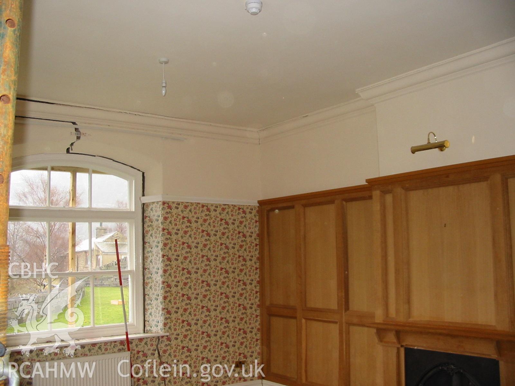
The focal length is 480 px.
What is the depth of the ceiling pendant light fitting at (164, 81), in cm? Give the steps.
Endpoints: (163, 57), (163, 96)
True size: about 29.4 cm
Size in the image = 96 - 57 = 39 px
Depth = focal length * true size / size in the image = 480 * 29.4 / 39 = 361.8 cm
